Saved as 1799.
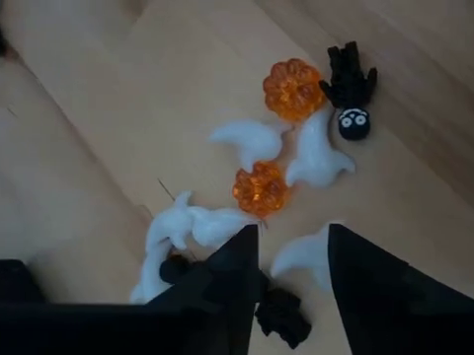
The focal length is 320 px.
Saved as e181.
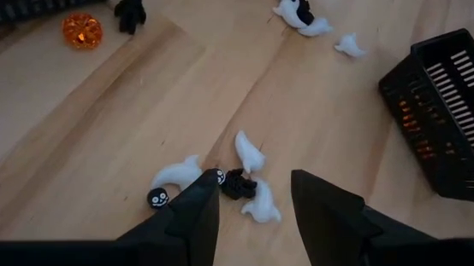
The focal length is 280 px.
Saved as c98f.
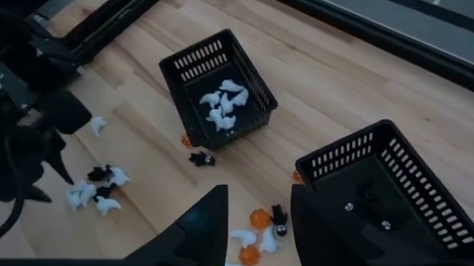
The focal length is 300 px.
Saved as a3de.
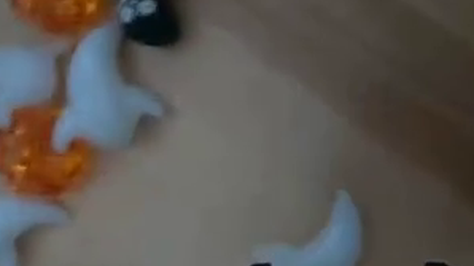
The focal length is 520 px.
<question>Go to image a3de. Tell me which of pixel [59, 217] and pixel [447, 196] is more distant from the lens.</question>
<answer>Pixel [59, 217].</answer>
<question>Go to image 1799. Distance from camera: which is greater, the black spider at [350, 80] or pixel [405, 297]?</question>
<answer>The black spider at [350, 80].</answer>
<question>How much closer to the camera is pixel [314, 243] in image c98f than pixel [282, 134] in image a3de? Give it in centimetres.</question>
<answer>4.0 cm.</answer>
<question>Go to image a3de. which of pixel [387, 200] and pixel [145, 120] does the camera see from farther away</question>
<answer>Pixel [145, 120].</answer>
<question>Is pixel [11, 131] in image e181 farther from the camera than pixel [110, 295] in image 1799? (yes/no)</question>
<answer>No.</answer>
